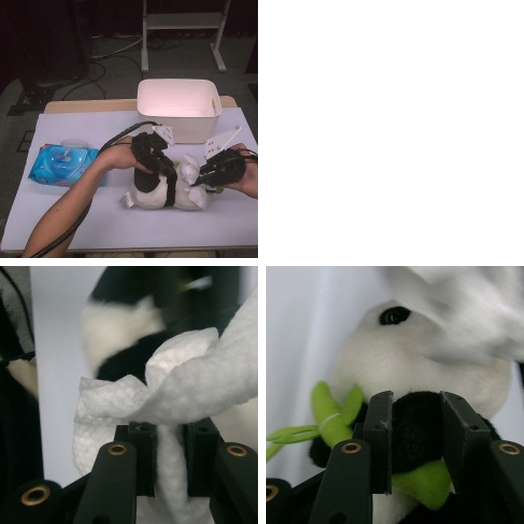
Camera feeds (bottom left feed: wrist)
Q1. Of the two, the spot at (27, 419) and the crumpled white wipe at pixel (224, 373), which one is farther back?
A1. the spot at (27, 419)

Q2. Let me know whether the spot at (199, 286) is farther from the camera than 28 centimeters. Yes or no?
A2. no

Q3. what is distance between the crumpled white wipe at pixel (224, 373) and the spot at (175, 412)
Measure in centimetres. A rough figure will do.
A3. around 2 centimeters

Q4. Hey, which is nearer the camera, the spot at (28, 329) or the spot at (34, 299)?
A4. the spot at (34, 299)

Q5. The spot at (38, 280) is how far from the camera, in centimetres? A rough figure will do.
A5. around 36 centimeters

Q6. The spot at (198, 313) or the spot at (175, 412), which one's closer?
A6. the spot at (175, 412)

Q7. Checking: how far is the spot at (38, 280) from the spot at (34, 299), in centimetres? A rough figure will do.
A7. around 4 centimeters

